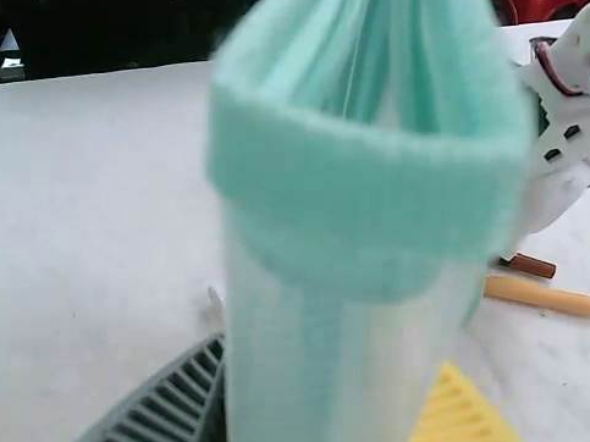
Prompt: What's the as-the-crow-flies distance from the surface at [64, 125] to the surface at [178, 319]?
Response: about 20.1cm

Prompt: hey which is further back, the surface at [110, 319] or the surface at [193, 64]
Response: the surface at [193, 64]

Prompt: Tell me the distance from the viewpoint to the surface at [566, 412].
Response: about 26.5cm

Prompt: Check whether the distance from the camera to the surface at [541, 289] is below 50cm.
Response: yes

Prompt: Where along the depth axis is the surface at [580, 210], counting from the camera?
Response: about 37.2cm

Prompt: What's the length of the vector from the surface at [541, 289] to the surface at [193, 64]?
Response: about 33.2cm

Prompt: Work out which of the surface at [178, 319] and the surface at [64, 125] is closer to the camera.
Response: the surface at [178, 319]

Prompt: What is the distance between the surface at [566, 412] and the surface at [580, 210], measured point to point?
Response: about 15.8cm

